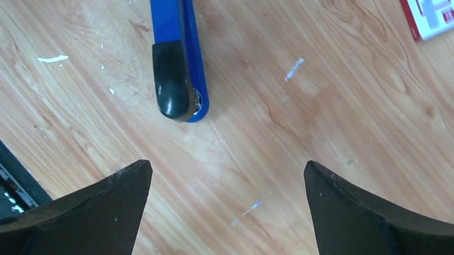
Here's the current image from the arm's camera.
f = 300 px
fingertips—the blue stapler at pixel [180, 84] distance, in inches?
4.4
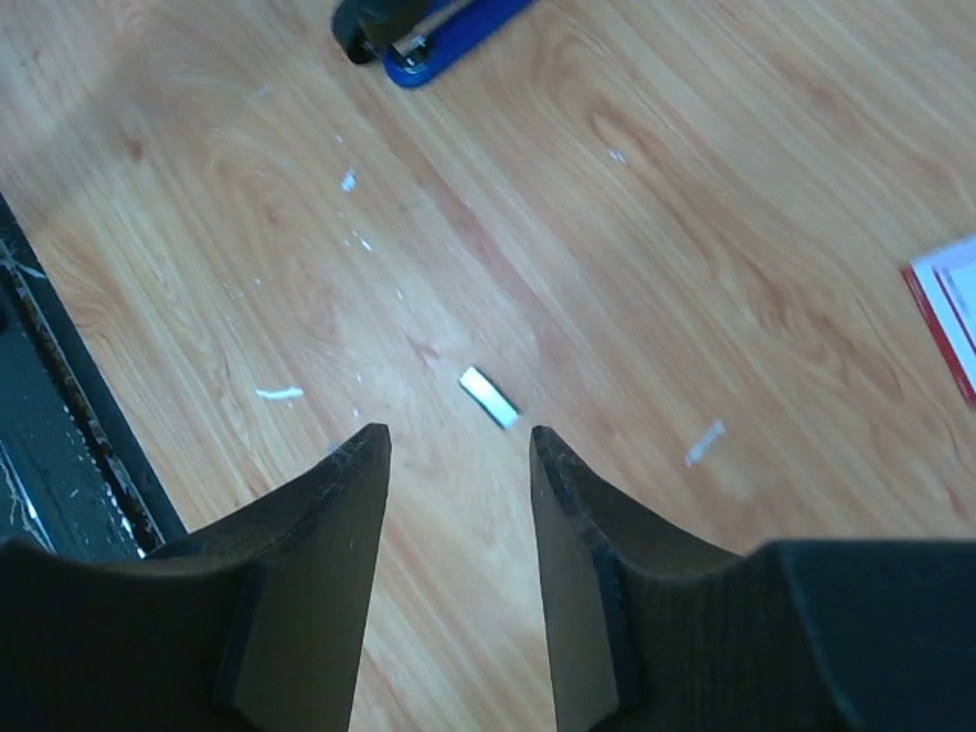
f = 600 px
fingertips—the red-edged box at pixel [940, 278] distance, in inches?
9.5
